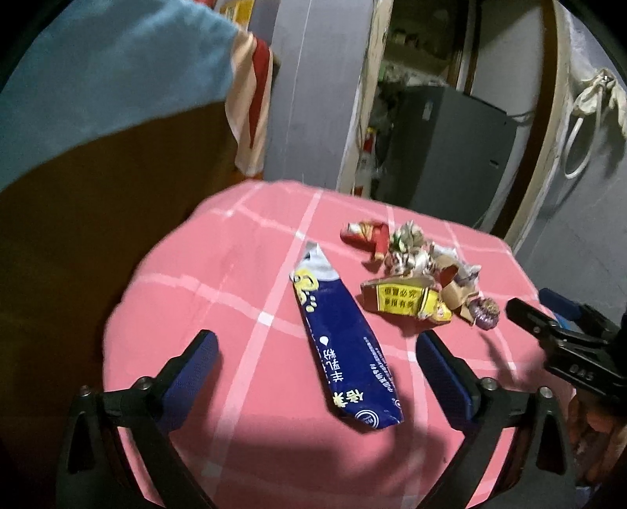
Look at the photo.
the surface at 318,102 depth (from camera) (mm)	504
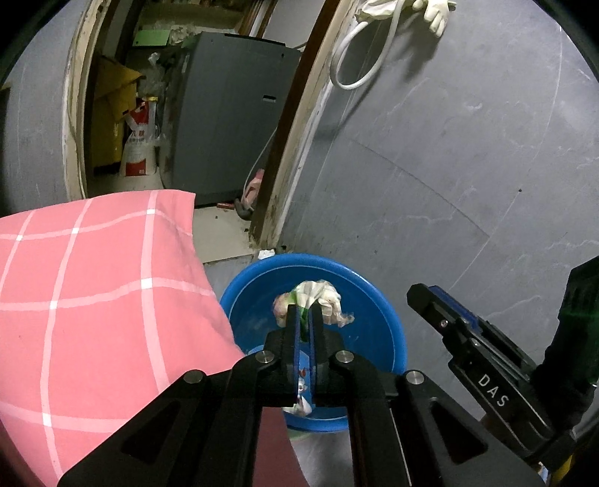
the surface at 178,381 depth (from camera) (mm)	61
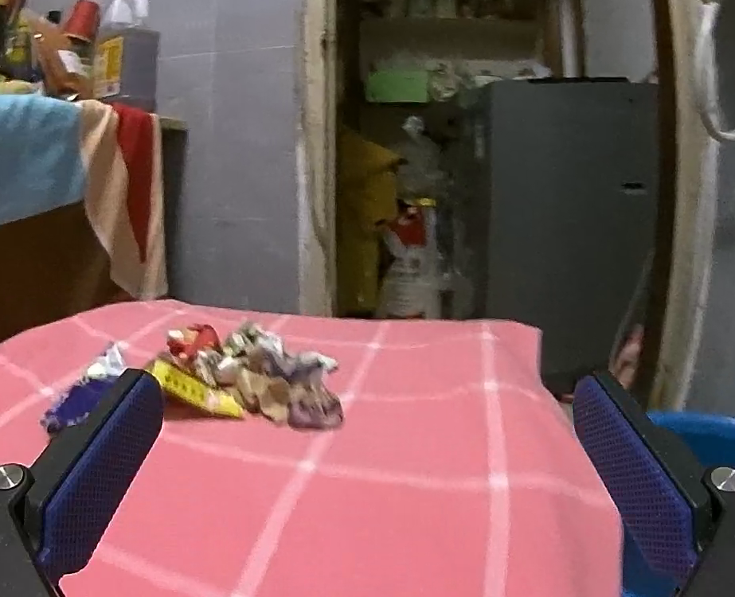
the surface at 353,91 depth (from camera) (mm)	1869
